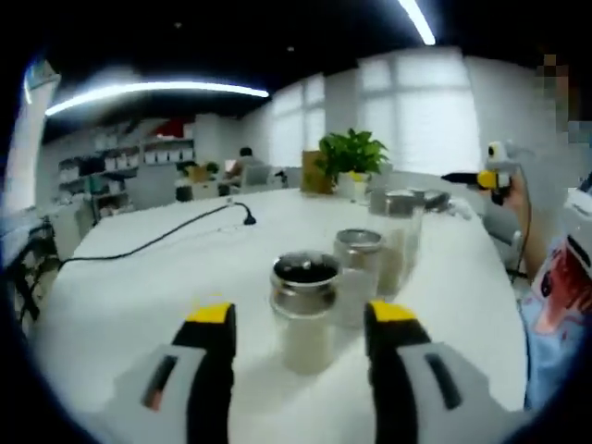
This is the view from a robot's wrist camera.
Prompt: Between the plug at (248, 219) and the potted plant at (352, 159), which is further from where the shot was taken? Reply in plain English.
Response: That would be the potted plant.

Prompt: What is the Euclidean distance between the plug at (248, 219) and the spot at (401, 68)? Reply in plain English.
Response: Approximately 285.1 cm.

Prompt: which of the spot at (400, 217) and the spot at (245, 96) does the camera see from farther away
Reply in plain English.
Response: Farther: the spot at (245, 96)

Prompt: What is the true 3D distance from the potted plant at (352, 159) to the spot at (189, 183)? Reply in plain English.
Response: It comes to 247.6 cm.

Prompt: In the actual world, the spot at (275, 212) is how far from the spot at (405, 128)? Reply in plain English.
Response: My estimate is 229.6 cm.

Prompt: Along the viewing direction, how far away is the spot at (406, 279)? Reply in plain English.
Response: It's 24.1 cm away.

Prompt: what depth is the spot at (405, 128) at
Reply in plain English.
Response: 203.7 cm or so.

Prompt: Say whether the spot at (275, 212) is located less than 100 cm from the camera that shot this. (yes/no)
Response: yes

